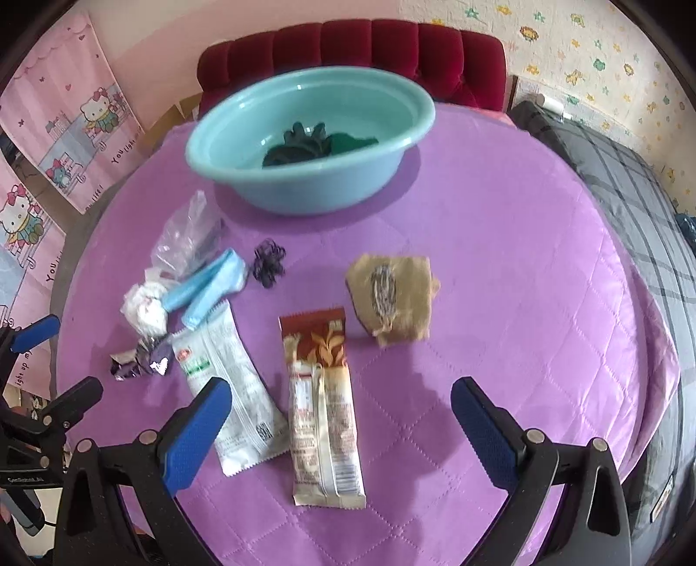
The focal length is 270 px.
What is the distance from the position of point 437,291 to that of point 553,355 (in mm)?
127

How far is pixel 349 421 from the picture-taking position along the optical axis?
183 mm

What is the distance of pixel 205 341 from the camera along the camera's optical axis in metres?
0.209

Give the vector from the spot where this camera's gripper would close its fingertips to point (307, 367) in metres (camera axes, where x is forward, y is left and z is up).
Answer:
(0.066, 0.028, -0.013)

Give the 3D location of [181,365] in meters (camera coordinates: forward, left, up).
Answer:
(0.201, 0.143, -0.056)

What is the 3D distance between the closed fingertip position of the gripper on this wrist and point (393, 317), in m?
0.068

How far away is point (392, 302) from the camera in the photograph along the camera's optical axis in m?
0.188

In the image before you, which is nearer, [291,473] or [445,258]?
[291,473]

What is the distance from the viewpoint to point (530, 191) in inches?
10.15

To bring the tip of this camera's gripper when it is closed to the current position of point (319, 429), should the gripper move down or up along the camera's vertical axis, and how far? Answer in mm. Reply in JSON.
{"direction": "down", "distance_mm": 56}

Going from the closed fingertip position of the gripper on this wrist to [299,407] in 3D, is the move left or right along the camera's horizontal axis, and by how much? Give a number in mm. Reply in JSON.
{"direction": "left", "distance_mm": 33}

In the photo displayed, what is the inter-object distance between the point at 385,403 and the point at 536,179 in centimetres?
34.6

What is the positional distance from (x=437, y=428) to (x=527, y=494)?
145 millimetres

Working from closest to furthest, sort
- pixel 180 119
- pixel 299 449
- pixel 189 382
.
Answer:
pixel 299 449
pixel 189 382
pixel 180 119

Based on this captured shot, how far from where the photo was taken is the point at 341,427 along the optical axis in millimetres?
180

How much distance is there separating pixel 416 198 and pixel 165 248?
0.255m

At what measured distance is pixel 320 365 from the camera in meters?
0.195

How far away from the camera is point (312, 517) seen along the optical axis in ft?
0.522

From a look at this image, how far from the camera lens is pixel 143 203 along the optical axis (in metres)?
0.320

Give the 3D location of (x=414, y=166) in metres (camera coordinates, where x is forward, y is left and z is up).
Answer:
(0.292, -0.089, 0.168)

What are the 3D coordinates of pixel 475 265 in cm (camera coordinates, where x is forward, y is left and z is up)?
(22.7, -12.4, 3.4)

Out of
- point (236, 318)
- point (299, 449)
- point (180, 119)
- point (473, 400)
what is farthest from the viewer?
point (180, 119)

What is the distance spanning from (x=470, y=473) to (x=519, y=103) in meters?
1.410

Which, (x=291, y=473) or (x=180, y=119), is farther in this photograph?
(x=180, y=119)

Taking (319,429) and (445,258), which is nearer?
(319,429)

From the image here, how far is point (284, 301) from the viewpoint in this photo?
0.236 m

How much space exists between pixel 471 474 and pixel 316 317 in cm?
18.2
